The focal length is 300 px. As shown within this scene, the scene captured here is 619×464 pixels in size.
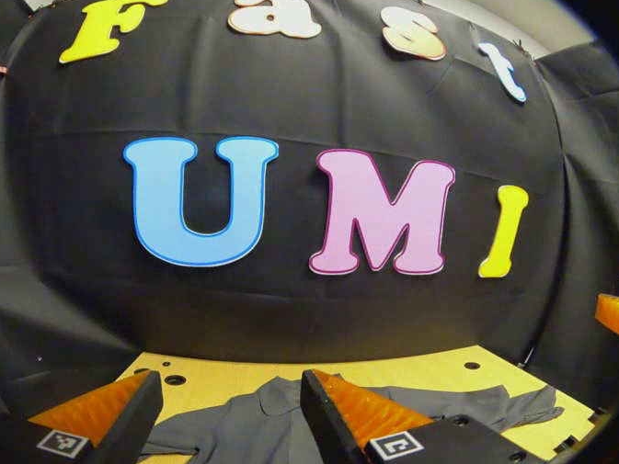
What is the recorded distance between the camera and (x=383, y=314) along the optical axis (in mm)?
730

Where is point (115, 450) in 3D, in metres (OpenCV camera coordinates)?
(-0.059, 0.085, 0.058)

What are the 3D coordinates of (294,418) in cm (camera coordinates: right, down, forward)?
(-0.4, 42.1, 49.7)

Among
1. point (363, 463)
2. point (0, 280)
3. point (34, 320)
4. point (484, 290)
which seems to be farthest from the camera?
point (484, 290)

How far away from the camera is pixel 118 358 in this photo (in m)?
0.661

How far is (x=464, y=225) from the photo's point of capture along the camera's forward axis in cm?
71.9

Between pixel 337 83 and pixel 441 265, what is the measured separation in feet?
1.813

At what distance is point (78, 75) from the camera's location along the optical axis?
0.466 m

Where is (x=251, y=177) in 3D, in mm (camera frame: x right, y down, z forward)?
(-116, -129, 607)

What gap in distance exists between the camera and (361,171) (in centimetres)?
63.9

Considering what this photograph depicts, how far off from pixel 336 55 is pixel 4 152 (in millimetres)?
886

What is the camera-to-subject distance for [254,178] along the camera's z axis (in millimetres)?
609

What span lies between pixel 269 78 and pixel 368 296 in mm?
611

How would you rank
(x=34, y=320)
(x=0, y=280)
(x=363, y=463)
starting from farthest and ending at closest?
(x=34, y=320) > (x=0, y=280) > (x=363, y=463)

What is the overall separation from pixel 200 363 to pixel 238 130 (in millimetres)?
677

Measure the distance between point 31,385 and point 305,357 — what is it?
2.642 feet

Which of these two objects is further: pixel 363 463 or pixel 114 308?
pixel 114 308

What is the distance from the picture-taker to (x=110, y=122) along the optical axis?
51.5cm

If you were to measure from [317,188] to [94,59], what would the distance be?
25.85 inches

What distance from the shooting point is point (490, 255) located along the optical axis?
29.78 inches

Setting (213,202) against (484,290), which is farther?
(484,290)

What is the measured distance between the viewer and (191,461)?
314mm
